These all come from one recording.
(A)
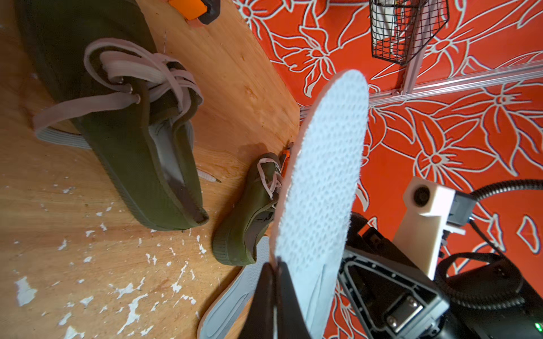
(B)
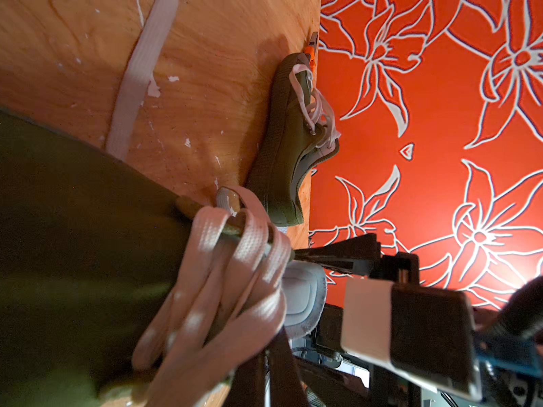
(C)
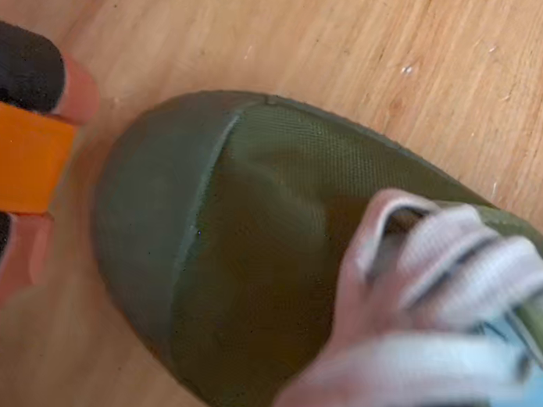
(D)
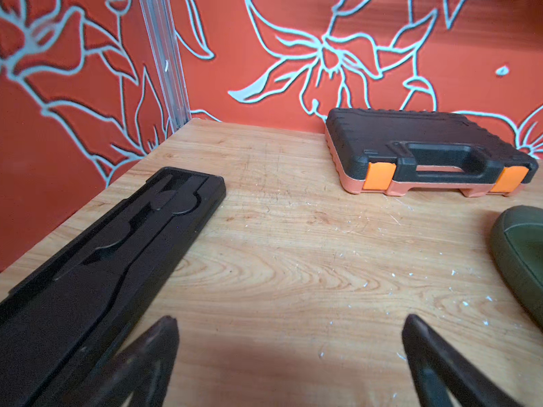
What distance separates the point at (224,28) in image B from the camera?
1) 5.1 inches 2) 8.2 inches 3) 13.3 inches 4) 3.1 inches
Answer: 2
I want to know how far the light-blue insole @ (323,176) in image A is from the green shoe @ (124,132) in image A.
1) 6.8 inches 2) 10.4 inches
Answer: 1
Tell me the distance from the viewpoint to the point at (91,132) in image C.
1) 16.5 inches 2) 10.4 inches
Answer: 2
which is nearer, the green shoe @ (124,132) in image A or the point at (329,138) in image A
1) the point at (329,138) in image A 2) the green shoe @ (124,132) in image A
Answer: 1
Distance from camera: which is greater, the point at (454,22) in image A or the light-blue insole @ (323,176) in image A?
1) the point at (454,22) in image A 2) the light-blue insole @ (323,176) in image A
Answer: 1
